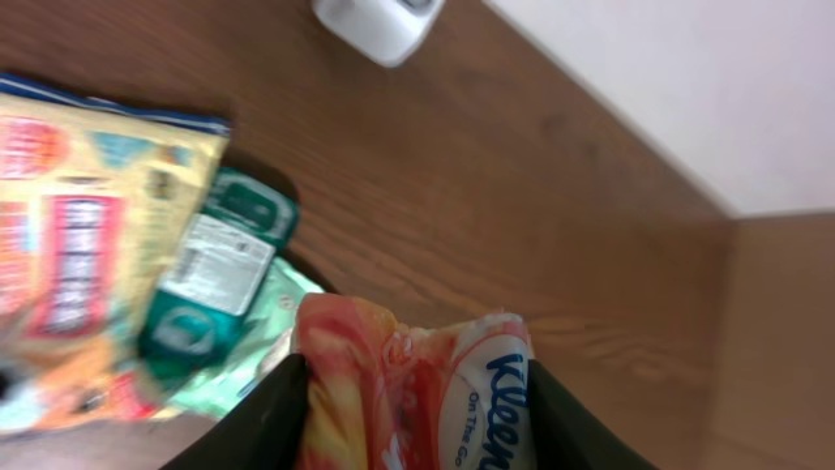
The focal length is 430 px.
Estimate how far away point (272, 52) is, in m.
0.357
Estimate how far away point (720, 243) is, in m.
0.780
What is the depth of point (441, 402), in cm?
8.3
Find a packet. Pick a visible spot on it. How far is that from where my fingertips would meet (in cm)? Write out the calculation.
Where the fingertips would meet: pixel (416, 385), depth ≈ 9.5 cm
Packet: pixel (106, 174), depth ≈ 25.7 cm
Ahead = object depth - fingertip depth = 25.7 - 9.5 = 16.2 cm
Right of the fingertips ≈ -19.2 cm
Down from the fingertips ≈ -7.1 cm
Distance = √(ahead² + right² + down²) = √(16.2² + (-19.2)² + (-7.1)²) = 26.1 cm
